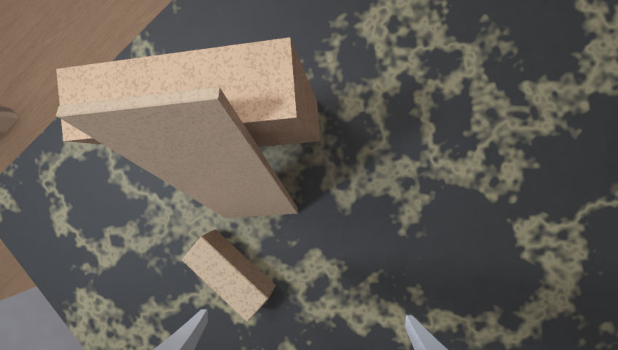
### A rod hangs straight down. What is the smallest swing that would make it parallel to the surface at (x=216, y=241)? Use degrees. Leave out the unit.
0

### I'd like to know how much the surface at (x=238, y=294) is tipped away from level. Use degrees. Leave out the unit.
0

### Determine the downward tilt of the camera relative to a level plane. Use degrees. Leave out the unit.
83

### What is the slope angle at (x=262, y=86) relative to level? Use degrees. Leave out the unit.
0

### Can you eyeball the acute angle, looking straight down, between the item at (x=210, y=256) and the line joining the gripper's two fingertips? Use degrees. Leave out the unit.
40

